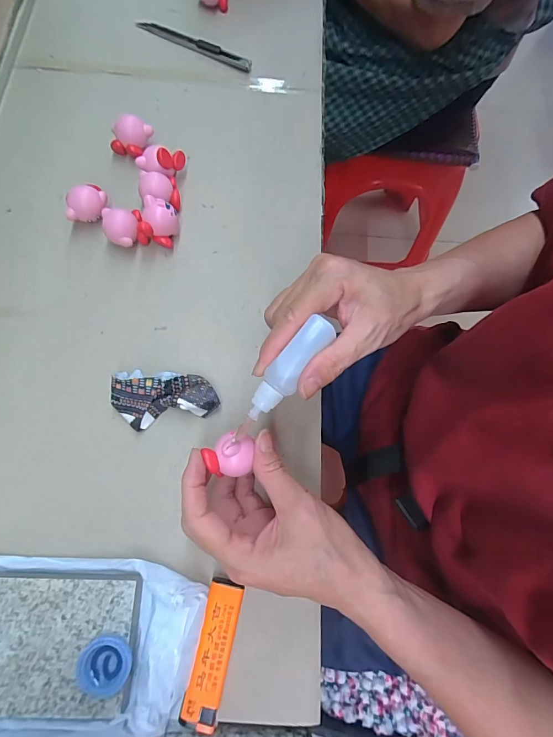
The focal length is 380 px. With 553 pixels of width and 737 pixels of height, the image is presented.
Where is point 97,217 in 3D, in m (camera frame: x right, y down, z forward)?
(-0.157, -0.133, 0.330)

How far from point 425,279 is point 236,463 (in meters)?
0.182

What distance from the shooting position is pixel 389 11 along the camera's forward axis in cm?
46.8

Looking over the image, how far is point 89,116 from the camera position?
374 mm

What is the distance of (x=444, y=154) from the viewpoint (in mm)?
667

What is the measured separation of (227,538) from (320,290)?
6.12 inches

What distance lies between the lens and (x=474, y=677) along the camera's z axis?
8.96 inches

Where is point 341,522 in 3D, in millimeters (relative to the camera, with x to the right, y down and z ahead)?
(40, 94, 231)

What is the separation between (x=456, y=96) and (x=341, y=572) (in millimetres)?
656

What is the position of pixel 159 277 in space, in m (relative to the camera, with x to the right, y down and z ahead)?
(-0.102, -0.079, 0.329)

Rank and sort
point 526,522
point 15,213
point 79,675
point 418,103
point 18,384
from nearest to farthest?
1. point 526,522
2. point 79,675
3. point 18,384
4. point 15,213
5. point 418,103

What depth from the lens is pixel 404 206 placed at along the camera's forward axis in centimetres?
123.0

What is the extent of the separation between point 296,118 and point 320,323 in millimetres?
285

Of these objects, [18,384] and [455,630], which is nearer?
[455,630]

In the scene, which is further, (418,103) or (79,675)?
(418,103)

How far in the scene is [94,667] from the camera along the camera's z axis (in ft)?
0.764

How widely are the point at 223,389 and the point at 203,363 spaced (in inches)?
1.10

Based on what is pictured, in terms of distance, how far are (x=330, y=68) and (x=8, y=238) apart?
1.608 feet

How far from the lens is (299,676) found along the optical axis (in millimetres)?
256

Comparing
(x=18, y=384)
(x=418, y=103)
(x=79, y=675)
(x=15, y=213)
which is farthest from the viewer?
(x=418, y=103)

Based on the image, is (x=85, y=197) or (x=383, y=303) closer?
(x=383, y=303)

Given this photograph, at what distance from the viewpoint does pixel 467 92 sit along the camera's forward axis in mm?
551

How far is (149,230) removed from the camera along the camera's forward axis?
1.035ft
